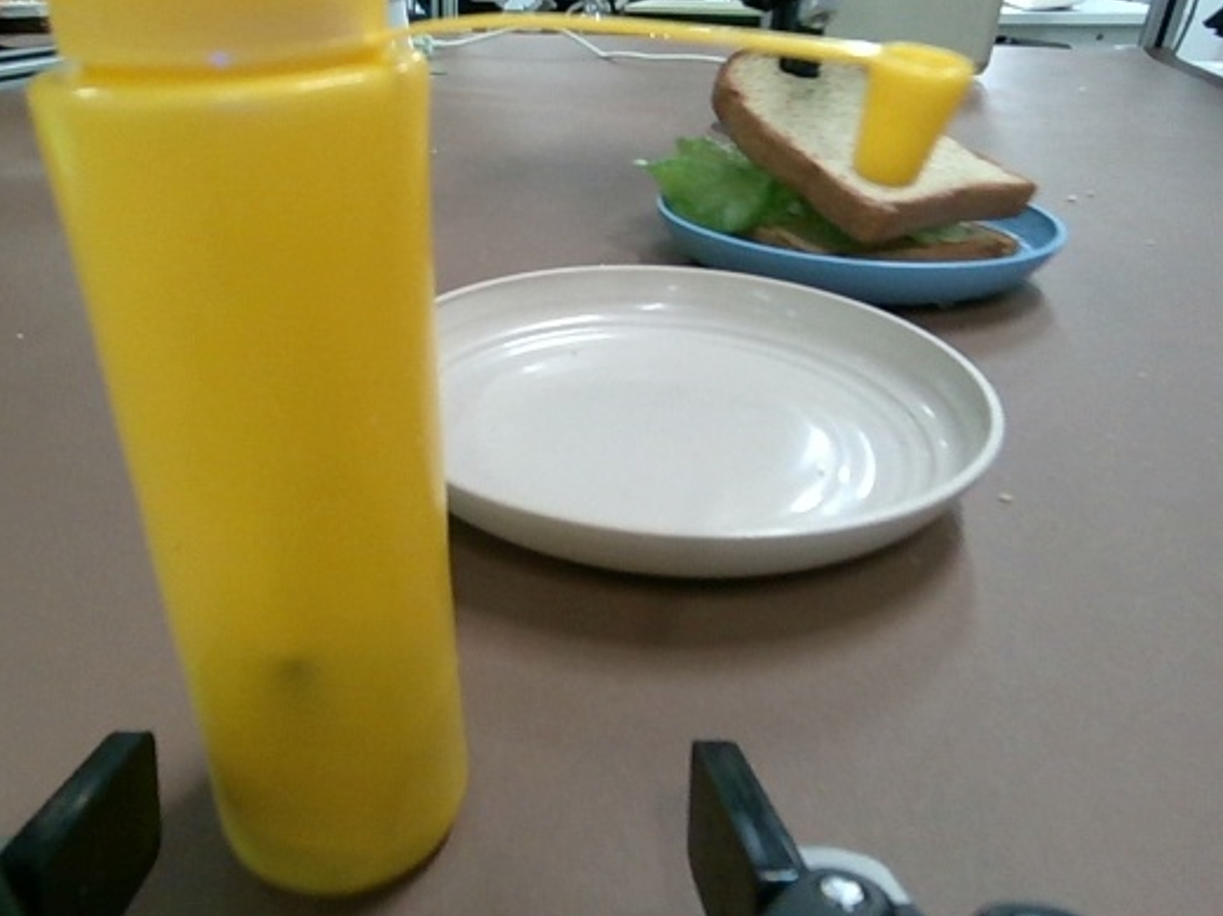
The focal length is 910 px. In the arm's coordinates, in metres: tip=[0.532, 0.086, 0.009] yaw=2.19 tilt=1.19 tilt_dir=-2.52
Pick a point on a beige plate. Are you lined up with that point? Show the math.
Beige plate: at (710, 412)
Spot straight below the gripper: (432, 757)
Offset right in the image ≈ 0.088 m
Offset up in the image ≈ 0.160 m
Image right, in the arm's axes = (cos(yaw), sin(yaw)) = (cos(2.19), sin(2.19)) = (-0.580, 0.814)
Image up, in the arm's axes = (-sin(yaw), cos(yaw)) = (-0.814, -0.580)
Move = offset right × image right + offset up × image up = 0.088 × (-0.580, 0.814) + 0.160 × (-0.814, -0.580) = (-0.181, -0.021) m
Goal = tip + move = (0.532, 0.086) + (-0.181, -0.021) = (0.351, 0.065) m
Distance to move = √((-0.181)² + (-0.021)²) = 0.182 m
Lined up (within 0.02 m)? 0.182 ≥ 0.02, so no
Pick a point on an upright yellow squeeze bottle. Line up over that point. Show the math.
Upright yellow squeeze bottle: at (252, 376)
Spot straight below the gripper: (432, 757)
Offset right in the image ≈ -0.016 m
Offset up in the image ≈ -0.018 m (as if seen from straight overhead; perspective puts the point's pixel above the landing spot)
Image right, in the arm's axes = (cos(yaw), sin(yaw)) = (cos(2.19), sin(2.19)) = (-0.580, 0.814)
Image up, in the arm's axes = (-sin(yaw), cos(yaw)) = (-0.814, -0.580)
Move = offset right × image right + offset up × image up = -0.016 × (-0.580, 0.814) + (-0.018) × (-0.814, -0.580) = (0.024, -0.003) m
Goal = tip + move = (0.532, 0.086) + (0.024, -0.003) = (0.556, 0.083) m
Distance to move = √(0.024² + (-0.003)²) = 0.024 m
Lined up before the move (within 0.02 m)? 0.024 ≥ 0.02, so no
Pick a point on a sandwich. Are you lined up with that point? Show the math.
Sandwich: at (820, 142)
Spot straight below the gripper: (432, 757)
Offset right in the image ≈ 0.171 m
Offset up in the image ≈ 0.317 m
Image right, in the arm's axes = (cos(yaw), sin(yaw)) = (cos(2.19), sin(2.19)) = (-0.580, 0.814)
Image up, in the arm's axes = (-sin(yaw), cos(yaw)) = (-0.814, -0.580)
Move = offset right × image right + offset up × image up = 0.171 × (-0.580, 0.814) + 0.317 × (-0.814, -0.580) = (-0.357, -0.045) m
Goal = tip + move = (0.532, 0.086) + (-0.357, -0.045) = (0.175, 0.041) m
Distance to move = √((-0.357)² + (-0.045)²) = 0.360 m
Lined up (within 0.02 m)? 0.360 ≥ 0.02, so no
